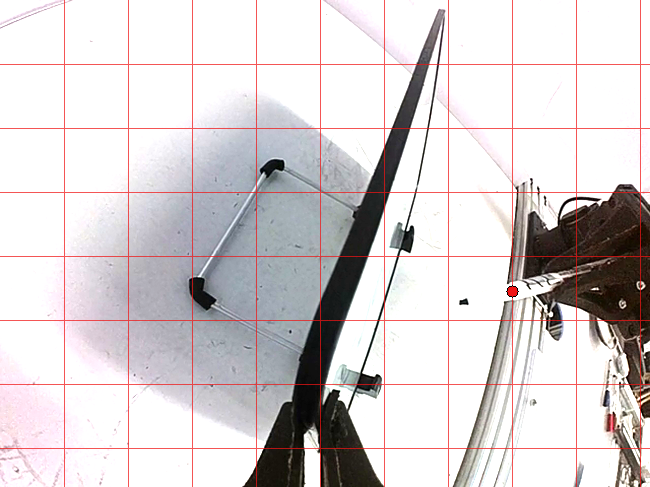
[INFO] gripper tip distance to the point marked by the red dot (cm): 13.1
